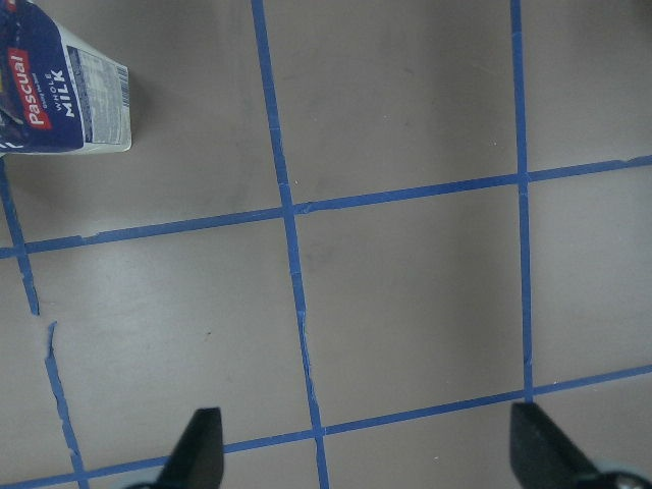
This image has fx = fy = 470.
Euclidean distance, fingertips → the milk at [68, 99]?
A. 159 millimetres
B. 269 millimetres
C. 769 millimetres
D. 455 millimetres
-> B. 269 millimetres
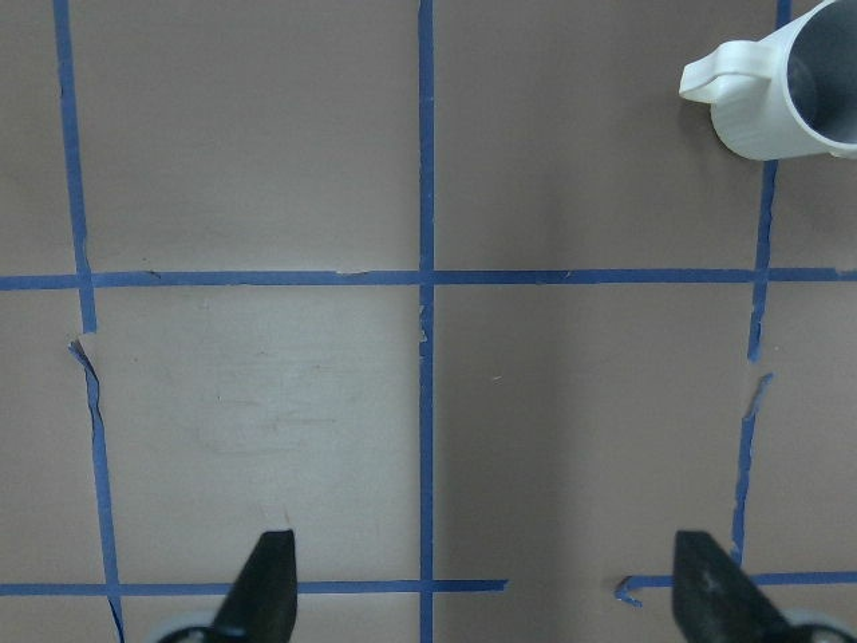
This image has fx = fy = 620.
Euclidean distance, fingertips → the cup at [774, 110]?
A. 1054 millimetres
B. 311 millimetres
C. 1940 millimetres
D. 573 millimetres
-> B. 311 millimetres
